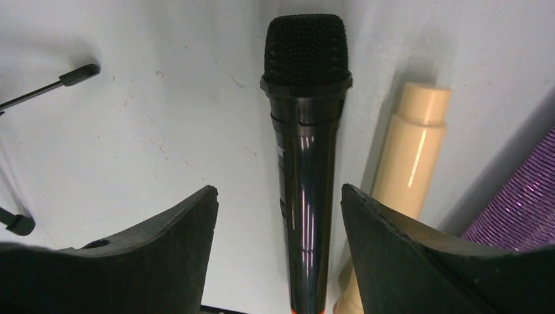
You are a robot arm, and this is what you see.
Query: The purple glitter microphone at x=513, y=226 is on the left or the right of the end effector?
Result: right
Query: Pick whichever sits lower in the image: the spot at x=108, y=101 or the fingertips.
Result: the fingertips
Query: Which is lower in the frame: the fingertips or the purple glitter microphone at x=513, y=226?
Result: the purple glitter microphone at x=513, y=226
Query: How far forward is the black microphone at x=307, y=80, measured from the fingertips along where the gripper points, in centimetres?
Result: 3 centimetres
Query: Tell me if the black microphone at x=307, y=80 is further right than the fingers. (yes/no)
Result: yes
